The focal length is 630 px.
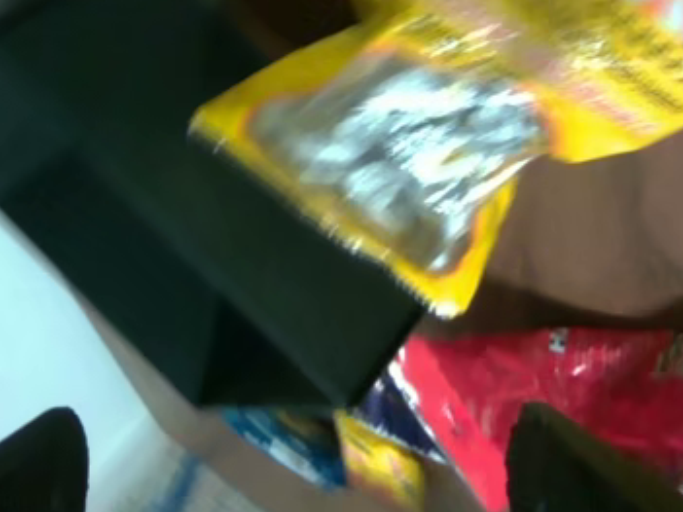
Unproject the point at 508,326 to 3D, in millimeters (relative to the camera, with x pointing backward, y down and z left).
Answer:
(-272, 29, -69)

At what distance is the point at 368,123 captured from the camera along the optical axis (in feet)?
0.518

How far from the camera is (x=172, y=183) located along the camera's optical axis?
8.29 inches

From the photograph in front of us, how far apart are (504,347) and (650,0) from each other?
0.480 feet

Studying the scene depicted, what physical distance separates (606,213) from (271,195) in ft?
0.362

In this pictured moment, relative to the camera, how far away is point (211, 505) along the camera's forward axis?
1.074 m

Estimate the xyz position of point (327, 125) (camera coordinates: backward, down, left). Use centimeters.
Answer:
(-16.1, -3.4, 0.4)

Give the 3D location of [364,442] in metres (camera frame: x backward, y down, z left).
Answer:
(-0.412, 0.119, -0.014)

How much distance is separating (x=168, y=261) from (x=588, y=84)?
12.21 inches

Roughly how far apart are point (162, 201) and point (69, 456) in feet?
0.431

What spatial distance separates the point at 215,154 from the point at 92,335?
752 mm

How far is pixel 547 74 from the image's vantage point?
133mm

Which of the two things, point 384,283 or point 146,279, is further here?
point 146,279

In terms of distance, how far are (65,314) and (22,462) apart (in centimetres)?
81.6

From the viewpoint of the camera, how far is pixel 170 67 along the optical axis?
0.724ft

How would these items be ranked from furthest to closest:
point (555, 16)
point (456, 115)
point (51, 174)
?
point (51, 174) → point (456, 115) → point (555, 16)

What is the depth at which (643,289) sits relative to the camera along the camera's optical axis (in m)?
0.215

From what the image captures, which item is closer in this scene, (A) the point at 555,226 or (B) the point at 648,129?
(B) the point at 648,129

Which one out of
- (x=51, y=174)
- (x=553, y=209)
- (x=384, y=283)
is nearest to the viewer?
(x=553, y=209)

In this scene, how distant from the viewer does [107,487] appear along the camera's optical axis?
1079 mm

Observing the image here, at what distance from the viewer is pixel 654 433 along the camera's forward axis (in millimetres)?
208

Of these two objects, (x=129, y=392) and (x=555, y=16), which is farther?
(x=129, y=392)

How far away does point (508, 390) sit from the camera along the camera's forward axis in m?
0.238
